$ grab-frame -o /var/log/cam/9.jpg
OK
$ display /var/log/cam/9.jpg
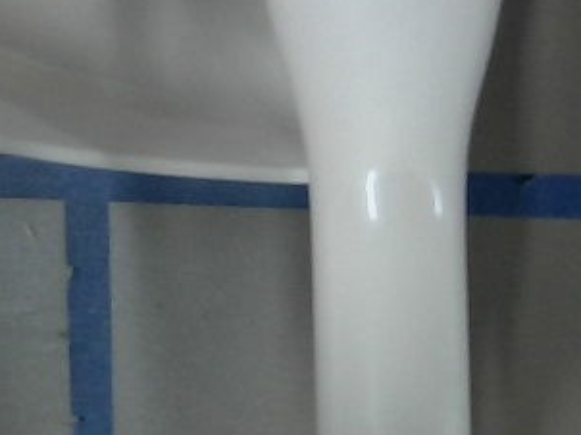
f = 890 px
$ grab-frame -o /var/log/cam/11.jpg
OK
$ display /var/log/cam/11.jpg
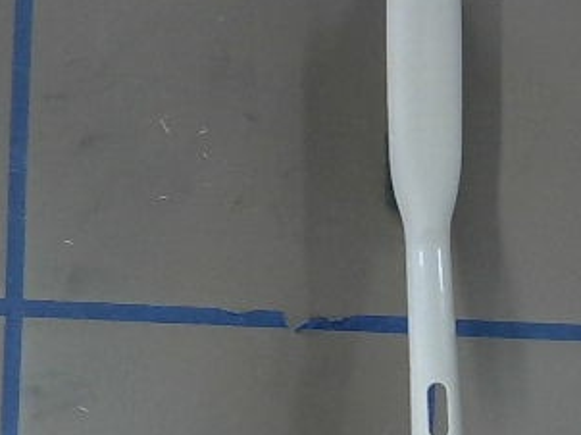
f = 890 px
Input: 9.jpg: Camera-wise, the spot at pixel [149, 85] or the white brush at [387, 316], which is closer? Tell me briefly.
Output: The nearer one is the white brush at [387, 316].
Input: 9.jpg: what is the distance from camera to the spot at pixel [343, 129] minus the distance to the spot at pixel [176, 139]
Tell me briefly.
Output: -0.057 meters.
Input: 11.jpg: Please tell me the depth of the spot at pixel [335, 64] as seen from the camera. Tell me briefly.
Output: Roughly 0.518 meters.
